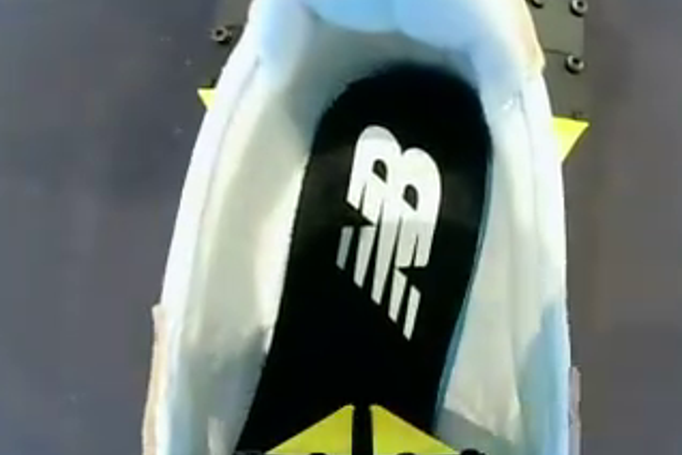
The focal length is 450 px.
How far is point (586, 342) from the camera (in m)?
0.16
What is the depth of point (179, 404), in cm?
8.0
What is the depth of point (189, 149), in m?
0.18
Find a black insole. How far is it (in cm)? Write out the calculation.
Position in the image: (384, 239)
Edge pixels: (290, 248), (465, 291)
Size in pixels = sqrt((465 - 290)**2 + (291 - 248)**2) = 180 px
Physical size ~ 5.3 cm
Distance = focal length * physical size / size in pixels = 450 * 5.3 / 180 = 13.2 cm
